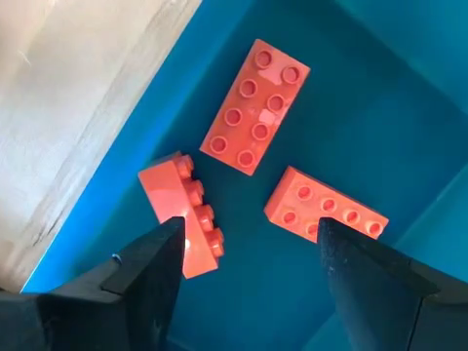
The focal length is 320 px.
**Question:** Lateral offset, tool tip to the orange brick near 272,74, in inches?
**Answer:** 0.5in right

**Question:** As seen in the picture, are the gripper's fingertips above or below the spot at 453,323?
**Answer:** above

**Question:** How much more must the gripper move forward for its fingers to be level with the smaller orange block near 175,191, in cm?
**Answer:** 5.4cm

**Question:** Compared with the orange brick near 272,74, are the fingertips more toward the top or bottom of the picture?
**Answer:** bottom

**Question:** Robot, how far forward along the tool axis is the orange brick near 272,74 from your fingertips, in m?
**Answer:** 0.072m

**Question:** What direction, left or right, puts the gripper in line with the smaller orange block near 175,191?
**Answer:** left

